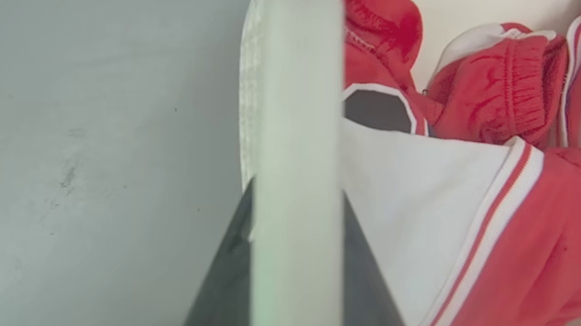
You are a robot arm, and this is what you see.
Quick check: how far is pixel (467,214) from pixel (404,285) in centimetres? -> 4.4
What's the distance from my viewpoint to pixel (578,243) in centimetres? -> 21.8
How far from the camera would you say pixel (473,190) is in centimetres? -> 20.5
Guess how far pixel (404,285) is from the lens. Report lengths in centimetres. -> 19.7
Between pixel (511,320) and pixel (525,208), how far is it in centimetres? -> 5.5
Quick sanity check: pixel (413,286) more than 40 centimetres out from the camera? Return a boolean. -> false
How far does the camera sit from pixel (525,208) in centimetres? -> 20.8
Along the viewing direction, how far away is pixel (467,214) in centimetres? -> 20.3
